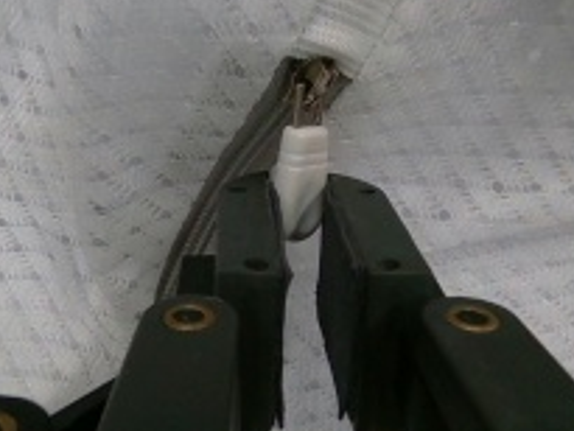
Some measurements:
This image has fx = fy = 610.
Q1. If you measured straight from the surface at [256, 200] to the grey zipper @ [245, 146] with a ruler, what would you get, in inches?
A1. ~1.3 inches

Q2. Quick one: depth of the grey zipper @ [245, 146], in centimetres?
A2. ~13.7 centimetres

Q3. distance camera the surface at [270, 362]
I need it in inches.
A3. ~3.2 inches

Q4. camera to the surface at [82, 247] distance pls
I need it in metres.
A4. ~0.159 metres

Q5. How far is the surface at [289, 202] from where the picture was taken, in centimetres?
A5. ~11.1 centimetres

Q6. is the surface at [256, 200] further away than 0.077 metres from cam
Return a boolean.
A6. true

